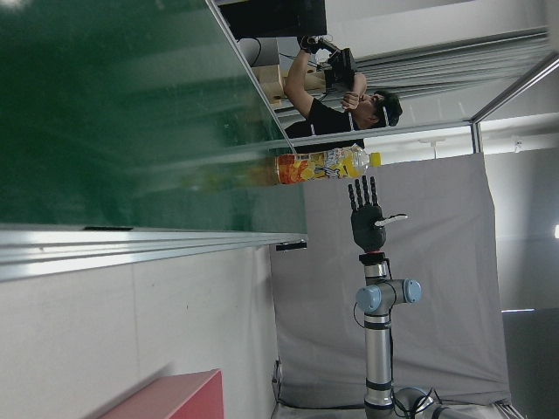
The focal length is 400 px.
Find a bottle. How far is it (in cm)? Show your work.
Location: (300, 165)
Endpoints: (327, 151), (329, 178)
Size in pixels = √((329 - 327)² + (178 - 151)²) = 27 px
Real size ≈ 6.1 cm
Distance from the camera = focal length · real size / size in pixels = 400 · 6.1 / 27 = 90.4 cm
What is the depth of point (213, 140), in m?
0.414
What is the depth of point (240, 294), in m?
1.237
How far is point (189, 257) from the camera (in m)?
0.854
